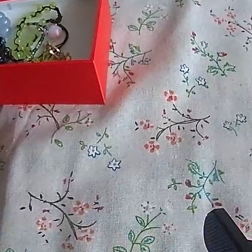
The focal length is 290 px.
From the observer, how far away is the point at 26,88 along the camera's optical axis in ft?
0.70

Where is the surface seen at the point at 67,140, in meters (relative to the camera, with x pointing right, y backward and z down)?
(-0.044, -0.214, 0.011)

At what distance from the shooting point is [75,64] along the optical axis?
0.18 m

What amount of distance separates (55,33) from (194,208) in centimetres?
16.9

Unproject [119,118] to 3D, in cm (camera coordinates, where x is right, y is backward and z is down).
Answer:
(-0.5, -22.2, -0.6)

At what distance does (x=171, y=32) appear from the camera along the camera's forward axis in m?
0.26

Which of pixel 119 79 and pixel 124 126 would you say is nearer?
pixel 124 126

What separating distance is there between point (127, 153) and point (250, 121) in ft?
0.35

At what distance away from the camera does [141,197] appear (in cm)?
20.0

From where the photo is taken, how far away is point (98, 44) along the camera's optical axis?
19.3 centimetres

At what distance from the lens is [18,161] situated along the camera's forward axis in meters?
0.21

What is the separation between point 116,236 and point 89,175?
0.162ft

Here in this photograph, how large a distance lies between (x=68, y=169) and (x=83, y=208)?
32 millimetres

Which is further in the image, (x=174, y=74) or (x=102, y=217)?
(x=174, y=74)

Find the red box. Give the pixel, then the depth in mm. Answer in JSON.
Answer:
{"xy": [16, 87], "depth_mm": 210}

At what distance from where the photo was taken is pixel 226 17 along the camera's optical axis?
0.28m

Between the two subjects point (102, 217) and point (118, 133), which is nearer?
point (102, 217)

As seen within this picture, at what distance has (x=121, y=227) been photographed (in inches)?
7.37
